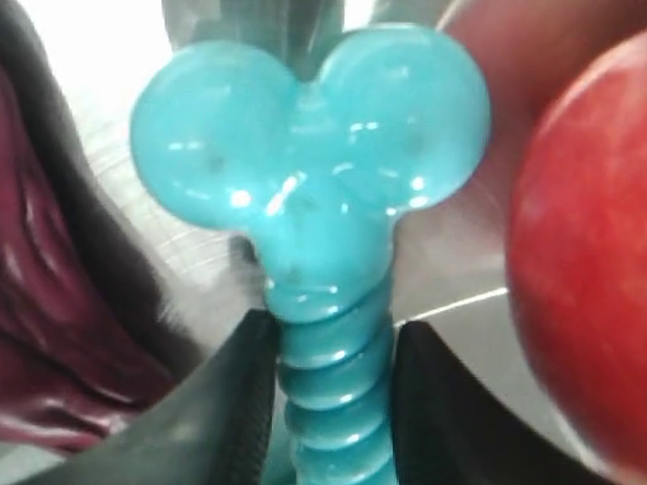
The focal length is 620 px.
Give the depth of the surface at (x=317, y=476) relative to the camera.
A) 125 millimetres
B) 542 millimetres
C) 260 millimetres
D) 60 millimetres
A

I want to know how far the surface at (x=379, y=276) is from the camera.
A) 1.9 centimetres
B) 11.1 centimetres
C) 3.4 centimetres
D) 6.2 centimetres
B

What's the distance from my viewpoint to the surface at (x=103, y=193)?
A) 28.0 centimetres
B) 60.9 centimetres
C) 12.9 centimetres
C

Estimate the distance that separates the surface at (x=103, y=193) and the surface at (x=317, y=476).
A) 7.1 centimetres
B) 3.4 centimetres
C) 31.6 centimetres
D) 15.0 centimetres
A

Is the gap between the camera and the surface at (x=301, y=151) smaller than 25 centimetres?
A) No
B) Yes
B

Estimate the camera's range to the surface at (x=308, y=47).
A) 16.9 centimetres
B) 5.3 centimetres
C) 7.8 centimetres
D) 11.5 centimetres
D

